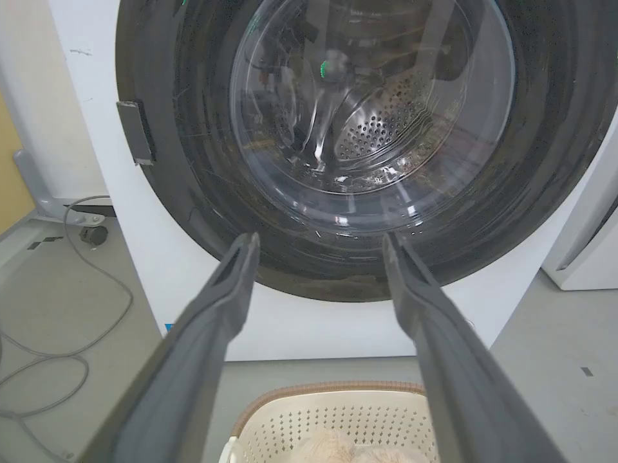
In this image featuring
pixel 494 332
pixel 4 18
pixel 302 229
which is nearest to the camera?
pixel 302 229

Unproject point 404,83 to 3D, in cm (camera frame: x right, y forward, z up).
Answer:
(10.9, 35.0, 17.1)

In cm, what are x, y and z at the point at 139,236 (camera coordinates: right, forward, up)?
(-22.2, 42.0, -0.7)

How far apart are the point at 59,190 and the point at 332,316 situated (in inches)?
37.21

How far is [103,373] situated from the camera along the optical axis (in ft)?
2.00

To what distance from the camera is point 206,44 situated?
28.7cm

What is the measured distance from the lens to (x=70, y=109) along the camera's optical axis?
825 millimetres

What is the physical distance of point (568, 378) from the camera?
0.59 m

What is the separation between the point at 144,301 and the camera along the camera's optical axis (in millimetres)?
753

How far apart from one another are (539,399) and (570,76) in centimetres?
57.5

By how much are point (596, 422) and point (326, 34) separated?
2.541ft

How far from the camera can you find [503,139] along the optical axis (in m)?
0.34

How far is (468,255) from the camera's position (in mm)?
398

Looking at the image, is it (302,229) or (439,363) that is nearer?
(439,363)

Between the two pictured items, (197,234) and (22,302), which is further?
(22,302)

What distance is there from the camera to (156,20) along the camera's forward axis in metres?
0.26

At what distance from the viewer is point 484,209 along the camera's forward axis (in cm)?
36.9

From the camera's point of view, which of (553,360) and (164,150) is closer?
(164,150)

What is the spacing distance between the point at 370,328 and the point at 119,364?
0.49 m

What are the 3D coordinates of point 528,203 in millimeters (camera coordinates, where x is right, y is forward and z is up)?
(258, 352, 33)

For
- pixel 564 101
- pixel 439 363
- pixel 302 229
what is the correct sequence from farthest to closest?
pixel 302 229 → pixel 564 101 → pixel 439 363

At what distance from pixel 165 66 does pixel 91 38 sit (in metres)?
0.08

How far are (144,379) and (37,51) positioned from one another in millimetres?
1031
